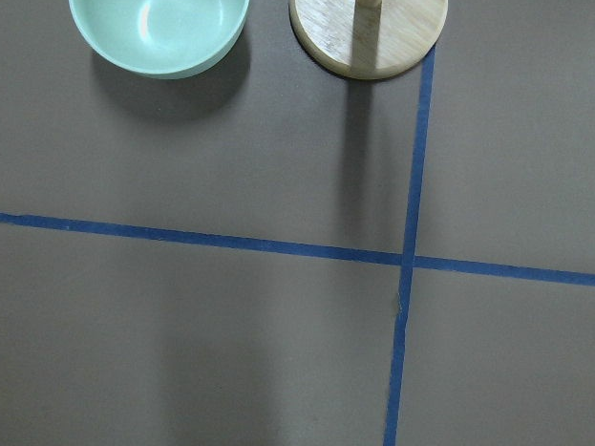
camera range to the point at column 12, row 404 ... 36.9 cm
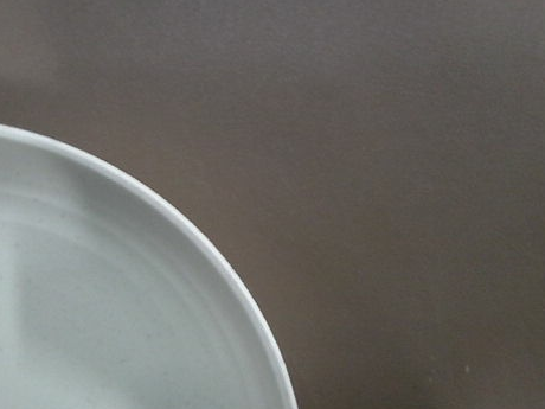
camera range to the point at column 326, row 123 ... 16.0 cm
